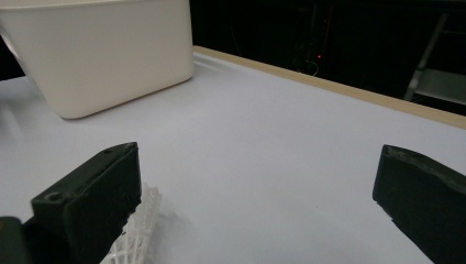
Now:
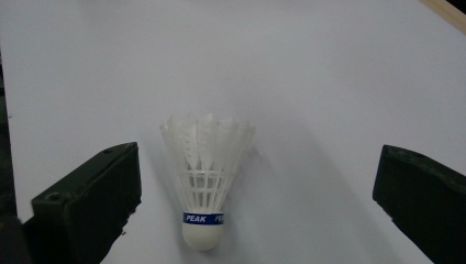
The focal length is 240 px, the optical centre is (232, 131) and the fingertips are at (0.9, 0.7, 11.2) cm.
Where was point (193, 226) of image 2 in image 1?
out of view
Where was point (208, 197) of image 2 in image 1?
[128, 259]
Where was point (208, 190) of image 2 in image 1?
[128, 252]
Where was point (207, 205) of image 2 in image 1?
out of view
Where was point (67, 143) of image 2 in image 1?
out of view
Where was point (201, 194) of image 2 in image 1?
[122, 257]
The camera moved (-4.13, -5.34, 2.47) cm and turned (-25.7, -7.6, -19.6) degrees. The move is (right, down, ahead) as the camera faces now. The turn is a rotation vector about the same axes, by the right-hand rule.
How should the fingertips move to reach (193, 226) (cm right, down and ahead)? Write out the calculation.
Match in image 1: out of view, so can't triangulate
Depth by eye ≈ 14.2 cm
Right of the camera = (x - centre x) · depth / focal length = (193 - 232) · 14.2 / 240 = -2.3 cm
Down from the camera = (y - centre y) · depth / focal length = (226 - 131) · 14.2 / 240 = 5.6 cm
From the fingertips = (right, down, depth) - fingertips = (-2.3, 5.6, 14.2) - (0.9, 0.7, 11.2) = (-3.2, 4.9, 3.0) cm
Between the fingers? no
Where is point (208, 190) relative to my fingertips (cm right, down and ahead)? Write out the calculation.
Match in image 1: (128, 252)
Lens distortion: small
With the camera's turn undone = (128, 252) rotated by (25.7, 7.6, 19.6) degrees = (158, 104)
Parallax in y = 104 - 190 = -86 px
Pixels from centre = 104 - 131 = -27 px
Depth = (focal length · move down - pixels from centre · move ahead) / parallax = (240 · (-5.34) - (-27) · 2.47) / (-86) = (-1281.6 - (-66.69)) / (-86) = -1214.91 / (-86) = 14.1 cm
Right of the camera = (x - centre x) · depth / focal length = (208 - 232) · 14.1 / 240 = -1.4 cm
Down from the camera = (y - centre y) · depth / focal length = (190 - 131) · 14.1 / 240 = 3.5 cm
From the fingertips = (right, down, depth) - fingertips = (-1.4, 3.5, 14.1) - (0.9, 0.7, 11.2) = (-2.3, 2.8, 2.9) cm
Between the fingers? no
